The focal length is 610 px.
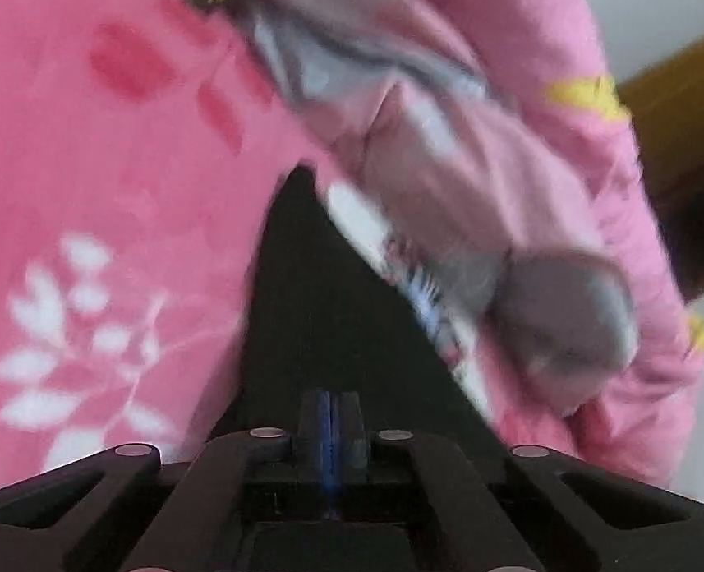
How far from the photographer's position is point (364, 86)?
0.435m

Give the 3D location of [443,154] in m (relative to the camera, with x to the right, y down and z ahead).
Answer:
(0.069, -0.099, 0.455)

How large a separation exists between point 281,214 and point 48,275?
17.8 centimetres

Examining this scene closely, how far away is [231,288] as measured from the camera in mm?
243

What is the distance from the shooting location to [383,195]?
0.500 metres

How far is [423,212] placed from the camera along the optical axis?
50.1cm

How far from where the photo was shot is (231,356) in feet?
0.712

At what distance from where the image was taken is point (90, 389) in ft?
0.480

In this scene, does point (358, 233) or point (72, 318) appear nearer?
point (72, 318)

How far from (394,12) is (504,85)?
5.16 inches

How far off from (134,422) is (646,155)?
2639 mm

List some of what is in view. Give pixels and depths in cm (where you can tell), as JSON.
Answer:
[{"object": "paler pink quilt", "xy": [577, 66], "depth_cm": 50.3}, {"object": "narrow black garment", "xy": [305, 297]}]

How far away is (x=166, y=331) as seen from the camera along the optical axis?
0.619 ft

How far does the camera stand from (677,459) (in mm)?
830

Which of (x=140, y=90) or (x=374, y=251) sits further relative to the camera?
(x=374, y=251)

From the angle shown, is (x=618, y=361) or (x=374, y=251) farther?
(x=618, y=361)

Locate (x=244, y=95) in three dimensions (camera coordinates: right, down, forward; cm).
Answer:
(-6.7, -11.9, 37.0)
